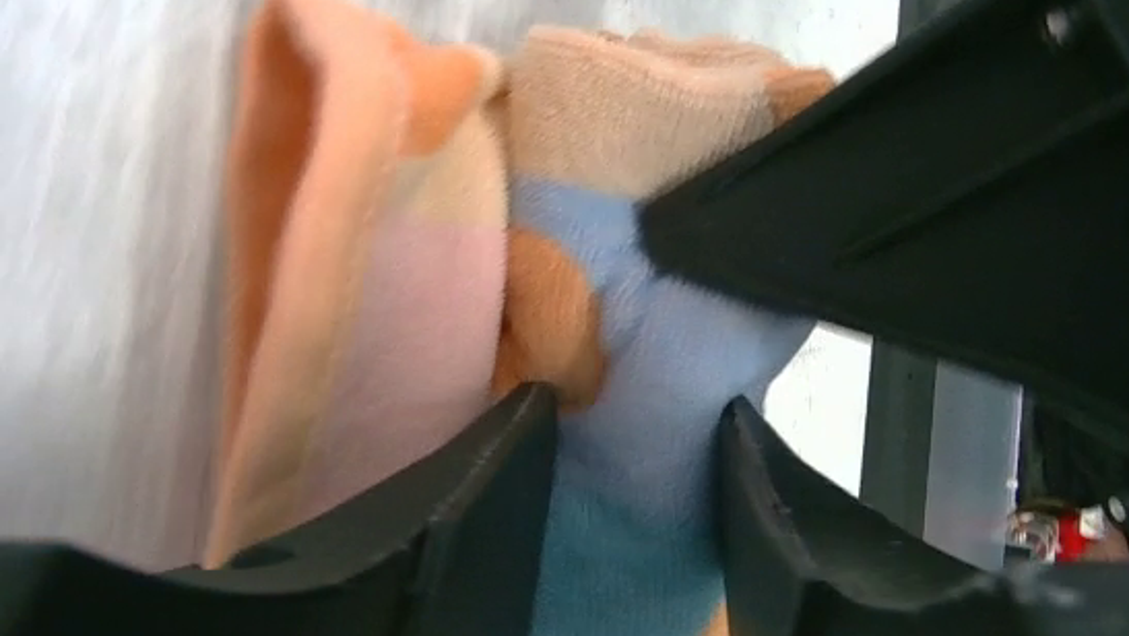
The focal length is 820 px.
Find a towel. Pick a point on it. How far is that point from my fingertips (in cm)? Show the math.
Where the fingertips would meet: at (628, 408), depth ~ 14.9 cm
Towel: at (364, 172), depth ~ 11.5 cm
Ahead = object depth - fingertip depth = 11.5 - 14.9 = -3.4 cm
Right of the fingertips ~ -3.7 cm
Down from the fingertips ~ -3.7 cm
Total distance = sqrt(ahead**2 + right**2 + down**2) = sqrt((-3.4)**2 + (-3.7)**2 + (-3.7)**2) = 6.2 cm
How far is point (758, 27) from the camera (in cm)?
26.4
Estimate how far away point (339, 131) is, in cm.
11.3
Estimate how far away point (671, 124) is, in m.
0.130
